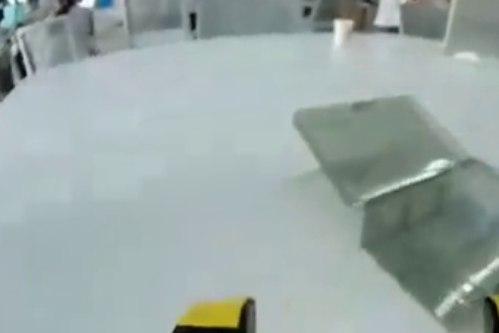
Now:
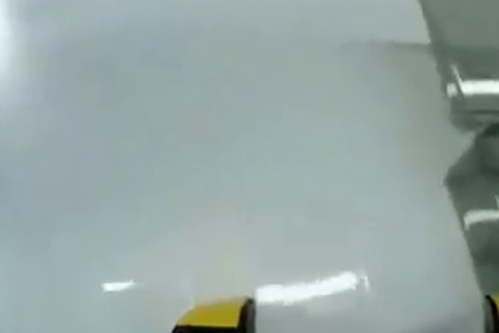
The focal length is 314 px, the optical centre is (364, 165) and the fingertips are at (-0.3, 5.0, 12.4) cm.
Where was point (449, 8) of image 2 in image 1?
[325, 139]
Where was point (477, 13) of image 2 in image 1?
[347, 135]
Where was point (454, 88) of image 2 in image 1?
[343, 191]
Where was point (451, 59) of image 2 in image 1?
[335, 172]
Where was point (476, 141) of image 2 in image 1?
[366, 218]
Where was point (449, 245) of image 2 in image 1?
[382, 285]
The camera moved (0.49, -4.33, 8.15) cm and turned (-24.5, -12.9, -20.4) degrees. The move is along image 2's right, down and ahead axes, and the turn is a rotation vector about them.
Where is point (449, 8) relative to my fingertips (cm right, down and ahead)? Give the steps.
Match in image 1: (325, 139)
Lens distortion: too large to triangulate
Depth by eye: about 17.3 cm
Right of the camera: about 5.4 cm
Down from the camera: about -9.8 cm
From the fingertips = (right, down, depth) - fingertips = (5.4, -9.8, 17.3) - (-0.3, 5.0, 12.4) = (5.7, -14.8, 4.9) cm
Is that point where the fingertips would close? no
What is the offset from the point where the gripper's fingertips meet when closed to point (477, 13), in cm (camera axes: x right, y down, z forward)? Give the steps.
Match in image 1: (347, 135)
Lens distortion: too large to triangulate
Depth by eye: about 18.1 cm
Right of the camera: about 7.6 cm
Down from the camera: about -10.1 cm
From the fingertips = (right, down, depth) - fingertips = (7.6, -10.1, 18.1) - (-0.3, 5.0, 12.4) = (7.9, -15.1, 5.7) cm
Is that point where the fingertips would close? no
